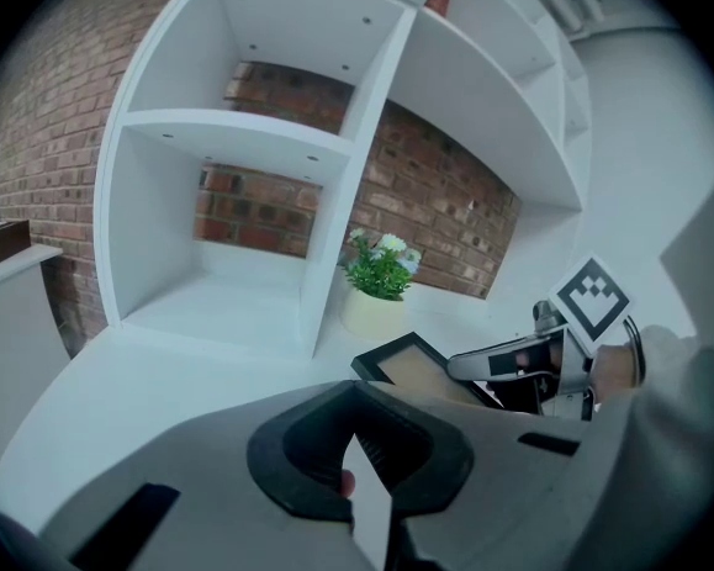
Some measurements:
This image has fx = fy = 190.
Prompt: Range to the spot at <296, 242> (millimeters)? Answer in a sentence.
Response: Measured from the camera, the spot at <296, 242> is 458 mm away.

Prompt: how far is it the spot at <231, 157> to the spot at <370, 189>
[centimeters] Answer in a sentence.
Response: The 3D distance between the spot at <231, 157> and the spot at <370, 189> comes to 33.7 cm.

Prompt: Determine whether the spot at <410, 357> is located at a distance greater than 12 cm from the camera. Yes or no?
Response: yes

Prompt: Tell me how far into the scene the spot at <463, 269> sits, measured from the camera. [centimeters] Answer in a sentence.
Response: In this image, the depth of the spot at <463, 269> is roughly 66.2 cm.

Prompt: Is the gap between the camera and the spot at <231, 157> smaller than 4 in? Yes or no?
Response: no

